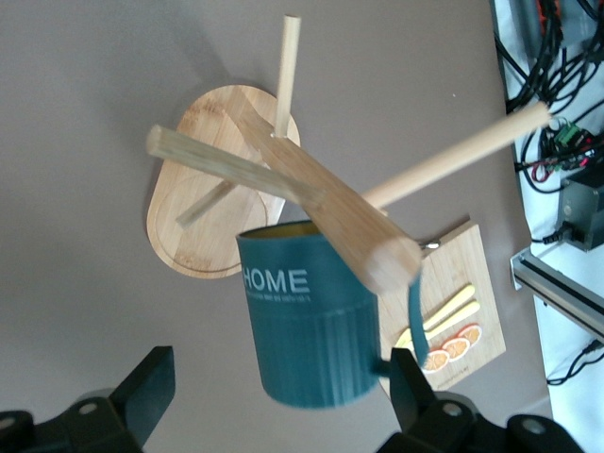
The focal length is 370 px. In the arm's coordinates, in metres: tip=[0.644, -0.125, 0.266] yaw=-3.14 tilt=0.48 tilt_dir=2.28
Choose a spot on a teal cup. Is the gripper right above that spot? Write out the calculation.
Teal cup: at (310, 327)
Going straight down, the gripper lands at: (264, 321)
Error right in the image ≈ 0.021 m
Error up in the image ≈ 0.003 m
Image right, in the arm's axes = (cos(yaw), sin(yaw)) = (cos(-3.14), sin(-3.14)) = (-1.000, -0.002)
Image up, in the arm's axes = (-sin(yaw), cos(yaw)) = (0.002, -1.000)
Move = error right * image right + error up * image up = 0.021 * (-1.000, -0.002) + 0.003 * (0.002, -1.000) = (-0.021, -0.003) m
New position = tip + move = (0.644, -0.125) + (-0.021, -0.003) = (0.623, -0.128) m
Distance to move = sqrt((-0.021)^2 + (-0.003)^2) = 0.021 m
Lined up (within 0.02 m)? 0.021 >= 0.02, so no
